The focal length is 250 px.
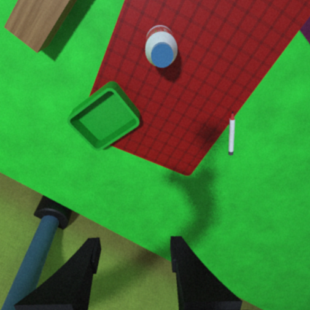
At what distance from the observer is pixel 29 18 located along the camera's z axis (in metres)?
0.361

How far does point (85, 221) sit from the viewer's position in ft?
2.409

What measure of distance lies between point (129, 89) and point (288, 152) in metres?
0.372

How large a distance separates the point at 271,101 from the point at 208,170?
197 mm

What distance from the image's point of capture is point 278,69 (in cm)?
45.9

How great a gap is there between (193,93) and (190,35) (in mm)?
99

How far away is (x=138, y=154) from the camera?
556mm

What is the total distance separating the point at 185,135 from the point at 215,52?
16.8 cm

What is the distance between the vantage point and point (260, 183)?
61.0 cm

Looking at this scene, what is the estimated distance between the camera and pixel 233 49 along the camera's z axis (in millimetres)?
438

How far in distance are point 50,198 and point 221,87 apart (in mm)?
477

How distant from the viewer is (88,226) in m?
0.732

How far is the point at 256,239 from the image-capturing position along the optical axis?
28.77 inches

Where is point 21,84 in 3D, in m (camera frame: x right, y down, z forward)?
(-0.248, -0.131, 0.466)

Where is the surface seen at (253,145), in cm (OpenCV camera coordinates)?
(21.2, -2.0, 54.9)

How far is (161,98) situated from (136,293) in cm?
53.9

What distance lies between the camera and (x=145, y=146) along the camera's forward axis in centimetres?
54.5

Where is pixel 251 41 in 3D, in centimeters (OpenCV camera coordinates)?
(16.2, -19.0, 43.2)
